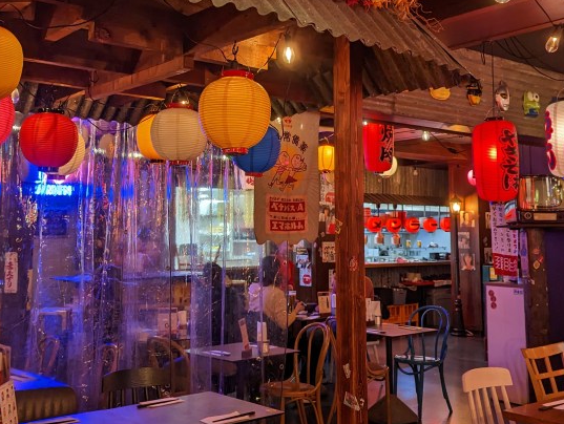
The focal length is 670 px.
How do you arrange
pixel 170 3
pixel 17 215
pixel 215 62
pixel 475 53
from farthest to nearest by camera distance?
pixel 475 53 > pixel 17 215 > pixel 215 62 > pixel 170 3

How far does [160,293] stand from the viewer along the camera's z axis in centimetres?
613

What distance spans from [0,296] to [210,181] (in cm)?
203

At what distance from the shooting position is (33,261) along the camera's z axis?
5.48m

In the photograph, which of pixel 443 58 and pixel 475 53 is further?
pixel 475 53

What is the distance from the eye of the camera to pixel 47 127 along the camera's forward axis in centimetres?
416

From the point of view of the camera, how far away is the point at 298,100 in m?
5.26

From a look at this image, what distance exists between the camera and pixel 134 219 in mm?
6002

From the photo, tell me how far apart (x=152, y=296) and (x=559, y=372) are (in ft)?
11.1

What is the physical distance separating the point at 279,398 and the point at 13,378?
2.24 m

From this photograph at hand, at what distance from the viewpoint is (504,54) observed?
7736 mm

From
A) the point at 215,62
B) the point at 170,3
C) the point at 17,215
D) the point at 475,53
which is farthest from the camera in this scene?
the point at 475,53

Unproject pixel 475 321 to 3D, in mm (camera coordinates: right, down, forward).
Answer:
(3787, 2137, 13407)

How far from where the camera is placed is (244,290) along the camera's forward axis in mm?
6301

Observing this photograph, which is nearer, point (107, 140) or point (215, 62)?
point (215, 62)

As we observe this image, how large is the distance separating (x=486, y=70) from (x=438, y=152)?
14.7 ft

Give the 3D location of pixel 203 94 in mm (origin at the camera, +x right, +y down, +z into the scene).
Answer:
(-390, -581, 3306)

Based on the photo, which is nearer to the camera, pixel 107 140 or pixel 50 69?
pixel 50 69

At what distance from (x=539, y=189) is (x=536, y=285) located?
1.12m

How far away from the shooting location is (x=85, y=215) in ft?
19.0

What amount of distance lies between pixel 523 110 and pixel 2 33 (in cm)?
659

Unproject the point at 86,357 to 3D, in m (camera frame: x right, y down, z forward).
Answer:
(-1.65, 1.22, 5.75)

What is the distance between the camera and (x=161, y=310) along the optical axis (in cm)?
613
